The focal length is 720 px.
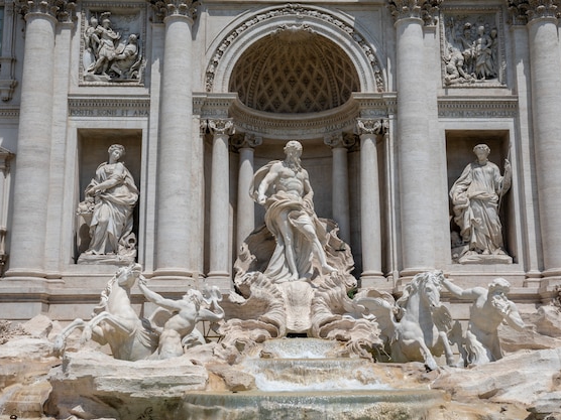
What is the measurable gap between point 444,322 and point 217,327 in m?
6.02

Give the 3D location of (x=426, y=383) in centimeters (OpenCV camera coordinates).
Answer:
(291, 346, 1433)

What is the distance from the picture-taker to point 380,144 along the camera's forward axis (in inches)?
843

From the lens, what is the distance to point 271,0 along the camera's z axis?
71.2 ft

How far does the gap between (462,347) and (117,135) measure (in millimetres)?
11690

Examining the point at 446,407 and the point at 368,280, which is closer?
the point at 446,407

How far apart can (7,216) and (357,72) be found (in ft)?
36.5

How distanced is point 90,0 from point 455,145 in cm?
1194

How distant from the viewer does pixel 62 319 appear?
63.7 feet

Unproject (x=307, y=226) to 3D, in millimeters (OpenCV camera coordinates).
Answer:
(731, 441, 19639)

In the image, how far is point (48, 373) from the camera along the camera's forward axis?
1420cm

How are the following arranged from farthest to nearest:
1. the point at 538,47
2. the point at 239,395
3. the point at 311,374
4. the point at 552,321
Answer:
1. the point at 538,47
2. the point at 552,321
3. the point at 311,374
4. the point at 239,395

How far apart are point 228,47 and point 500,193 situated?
29.8 feet

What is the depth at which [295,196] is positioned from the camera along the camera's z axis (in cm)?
2009

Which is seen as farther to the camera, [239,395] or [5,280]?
[5,280]

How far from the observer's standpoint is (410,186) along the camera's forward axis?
2007 centimetres

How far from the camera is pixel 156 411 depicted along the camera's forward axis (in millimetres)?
12928

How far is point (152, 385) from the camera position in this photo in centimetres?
1273

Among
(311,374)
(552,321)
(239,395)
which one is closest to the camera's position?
(239,395)

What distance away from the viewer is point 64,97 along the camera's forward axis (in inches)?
818

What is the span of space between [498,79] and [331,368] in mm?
11514

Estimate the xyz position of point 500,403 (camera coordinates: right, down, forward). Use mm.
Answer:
(3990, 3506, 12989)

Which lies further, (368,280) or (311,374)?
(368,280)
